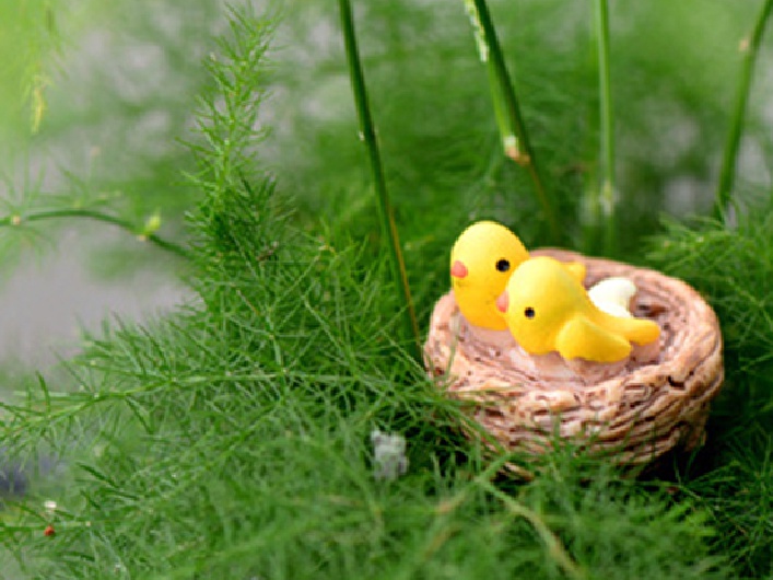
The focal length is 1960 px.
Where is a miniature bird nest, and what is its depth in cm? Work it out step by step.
Position in the image: (593, 397)
Opposite edges: (435, 380), (722, 370)
Apparent size = √((722 - 435)² + (380 - 370)²) = 287 px
Real size ≈ 2.7 cm
Distance = focal length × real size / apparent size = 1960 × 2.7 / 287 = 18.4 cm
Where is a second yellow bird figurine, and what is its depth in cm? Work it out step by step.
Position in the image: (566, 315)
Opposite edges: (506, 289), (646, 345)
Apparent size = √((646 - 506)² + (345 - 289)²) = 151 px
Real size ≈ 1.4 cm
Distance = focal length × real size / apparent size = 1960 × 1.4 / 151 = 18.2 cm
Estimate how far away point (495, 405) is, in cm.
17.9
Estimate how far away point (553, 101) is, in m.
0.23
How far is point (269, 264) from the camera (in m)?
0.19
